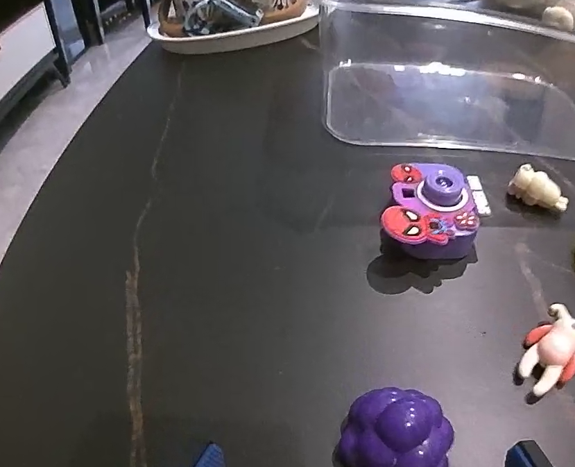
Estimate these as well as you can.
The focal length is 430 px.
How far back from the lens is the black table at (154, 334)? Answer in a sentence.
The black table at (154, 334) is at a depth of 183 millimetres.

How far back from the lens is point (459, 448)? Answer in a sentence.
Point (459, 448) is at a depth of 133 millimetres.

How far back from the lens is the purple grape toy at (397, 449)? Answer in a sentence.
The purple grape toy at (397, 449) is at a depth of 113 millimetres.

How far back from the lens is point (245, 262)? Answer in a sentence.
Point (245, 262) is at a depth of 207 millimetres.

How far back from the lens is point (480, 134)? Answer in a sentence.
Point (480, 134) is at a depth of 253 millimetres.

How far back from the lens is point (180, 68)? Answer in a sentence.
Point (180, 68) is at a depth of 397 millimetres.

